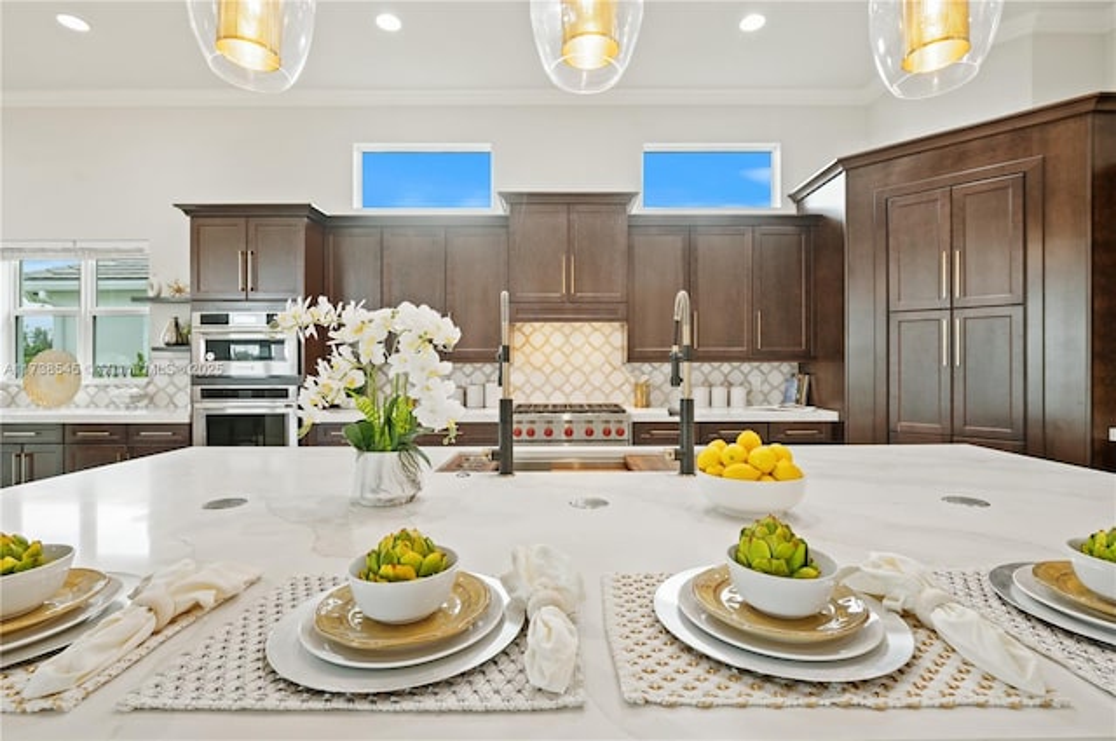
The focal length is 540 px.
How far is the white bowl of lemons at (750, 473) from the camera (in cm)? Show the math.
Endpoints: (695, 472), (804, 473)
True size ≈ 23.6 cm
Apparent size = √((804 - 695)² + (473 - 472)²) = 109 px
Distance = focal length · true size / apparent size = 540 · 23.6 / 109 = 116.9 cm
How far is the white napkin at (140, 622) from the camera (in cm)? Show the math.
Endpoints: (22, 699), (248, 568)
True size ≈ 32.5 cm
Apparent size = √((248 - 22)² + (699 - 568)²) = 261 px
Distance = focal length · true size / apparent size = 540 · 32.5 / 261 = 67.2 cm
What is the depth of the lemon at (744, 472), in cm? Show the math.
Endpoints: (723, 470), (761, 473)
True size ≈ 8.2 cm
Apparent size = √((761 - 723)² + (473 - 470)²) = 38 px
Distance = focal length · true size / apparent size = 540 · 8.2 / 38 = 116.5 cm
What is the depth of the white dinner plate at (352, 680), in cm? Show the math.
Endpoints: (264, 654), (522, 624)
True size ≈ 28.3 cm
Apparent size = √((522 - 264)² + (654 - 624)²) = 260 px
Distance = focal length · true size / apparent size = 540 · 28.3 / 260 = 58.8 cm
